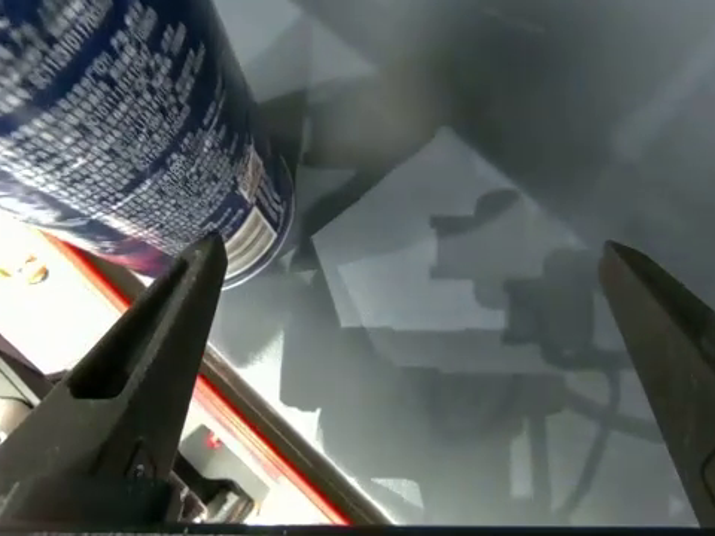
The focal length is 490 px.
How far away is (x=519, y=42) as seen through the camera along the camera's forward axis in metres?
0.201

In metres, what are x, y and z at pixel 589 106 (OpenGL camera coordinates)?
(0.096, 0.067, -0.196)

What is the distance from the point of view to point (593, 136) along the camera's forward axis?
19.4cm

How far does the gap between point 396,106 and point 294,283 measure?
0.083 metres

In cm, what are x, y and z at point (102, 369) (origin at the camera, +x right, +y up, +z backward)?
(-4.3, -1.7, -8.3)

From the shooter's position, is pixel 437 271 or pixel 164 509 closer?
pixel 164 509

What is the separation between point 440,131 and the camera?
0.194m

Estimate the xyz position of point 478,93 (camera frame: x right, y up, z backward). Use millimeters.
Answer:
(50, 72, -197)

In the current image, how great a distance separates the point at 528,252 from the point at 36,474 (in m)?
0.164

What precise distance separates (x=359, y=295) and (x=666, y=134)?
0.143 metres

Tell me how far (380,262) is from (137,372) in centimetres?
11.5

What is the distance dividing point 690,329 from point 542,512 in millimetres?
114

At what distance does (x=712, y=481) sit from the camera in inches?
3.03

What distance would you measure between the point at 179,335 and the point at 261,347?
0.284 feet

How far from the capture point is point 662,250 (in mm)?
185

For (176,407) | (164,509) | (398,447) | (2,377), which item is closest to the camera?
(164,509)

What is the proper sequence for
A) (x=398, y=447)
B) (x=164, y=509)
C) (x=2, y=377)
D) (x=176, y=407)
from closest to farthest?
1. (x=164, y=509)
2. (x=176, y=407)
3. (x=398, y=447)
4. (x=2, y=377)

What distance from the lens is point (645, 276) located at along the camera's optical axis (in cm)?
9.8

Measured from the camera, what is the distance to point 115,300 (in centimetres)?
19.1

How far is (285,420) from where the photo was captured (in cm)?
17.7

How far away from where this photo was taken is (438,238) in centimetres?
18.6

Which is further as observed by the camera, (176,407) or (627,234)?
(627,234)

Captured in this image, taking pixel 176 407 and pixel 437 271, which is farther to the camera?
pixel 437 271
